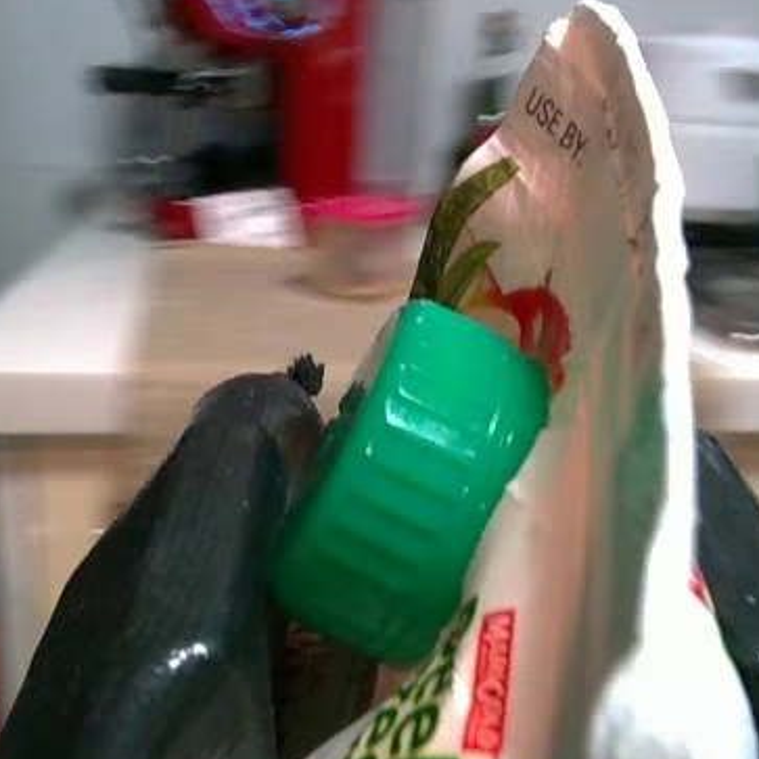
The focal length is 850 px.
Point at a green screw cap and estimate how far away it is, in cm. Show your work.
Location: (427, 440)
Opposite edges: (334, 639), (483, 325)
Apparent span = √((483 - 334)² + (639 - 325)²) = 348 px
Real span ≈ 2.8 cm
Distance from the camera = focal length × real span / apparent span = 850 × 2.8 / 348 = 6.8 cm
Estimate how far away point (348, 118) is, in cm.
77.8
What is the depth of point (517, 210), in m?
0.086
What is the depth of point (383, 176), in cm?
79.7
